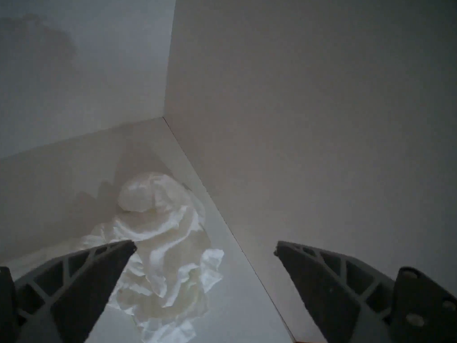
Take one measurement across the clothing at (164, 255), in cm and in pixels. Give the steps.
Actual size ≈ 17.4 cm
Edges: (112, 299), (203, 223)
Apparent size = √((203 − 112)² + (299 − 223)²) = 119 px
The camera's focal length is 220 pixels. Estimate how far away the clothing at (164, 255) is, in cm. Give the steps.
Distance = focal length × actual size / apparent size = 220 × 17.4 / 119 = 32.2 cm
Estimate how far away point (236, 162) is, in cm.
31.5
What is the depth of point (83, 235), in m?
0.327
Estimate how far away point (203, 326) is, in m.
0.305
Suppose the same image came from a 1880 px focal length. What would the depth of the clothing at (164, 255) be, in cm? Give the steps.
Distance = focal length × actual size / apparent size = 1880 × 17.4 / 119 = 274.9 cm
